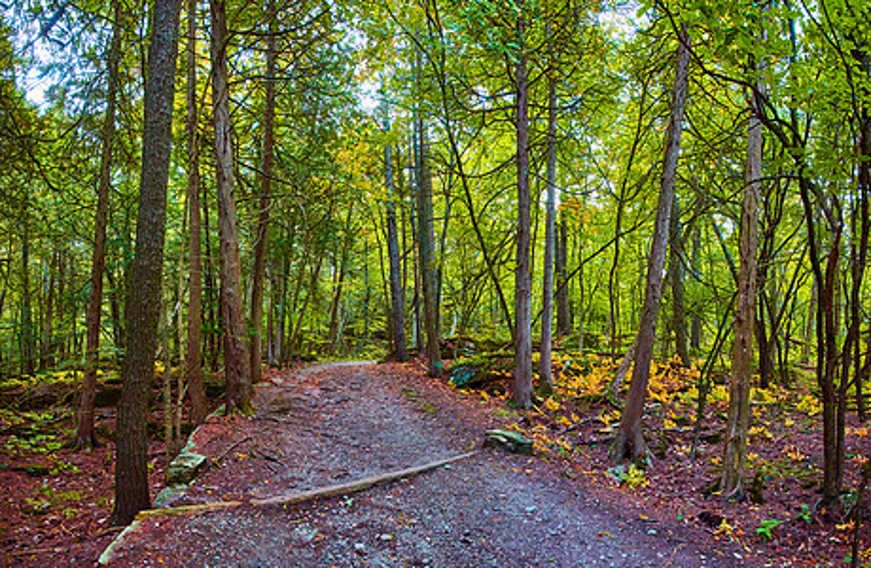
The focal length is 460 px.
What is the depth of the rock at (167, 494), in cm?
471.9
